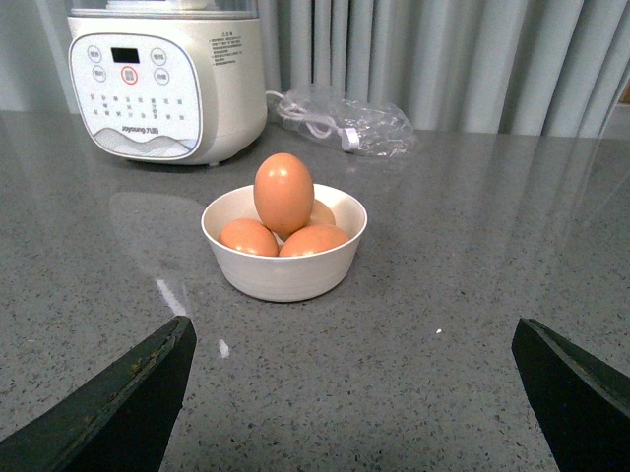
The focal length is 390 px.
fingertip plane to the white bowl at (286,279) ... 13.1 centimetres
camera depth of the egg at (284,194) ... 26.5 centimetres
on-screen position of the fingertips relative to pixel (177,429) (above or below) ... above
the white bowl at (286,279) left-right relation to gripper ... left
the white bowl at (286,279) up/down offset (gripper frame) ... down 7.9 centimetres
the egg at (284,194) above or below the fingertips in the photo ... above
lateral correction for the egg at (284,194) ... left
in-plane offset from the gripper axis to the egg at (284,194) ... left 2.9 centimetres and down 3.6 centimetres
